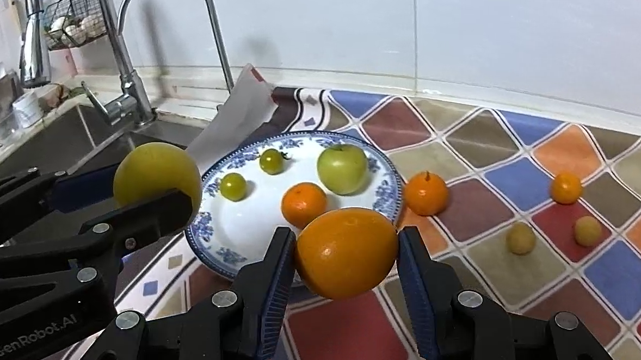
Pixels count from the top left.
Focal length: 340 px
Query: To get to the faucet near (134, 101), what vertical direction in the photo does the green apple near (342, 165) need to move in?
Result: up
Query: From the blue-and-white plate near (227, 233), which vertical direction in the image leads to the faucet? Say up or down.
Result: up
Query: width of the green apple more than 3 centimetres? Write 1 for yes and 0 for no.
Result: 1
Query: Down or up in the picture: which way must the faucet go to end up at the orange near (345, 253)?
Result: down
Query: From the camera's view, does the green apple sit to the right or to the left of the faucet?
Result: right
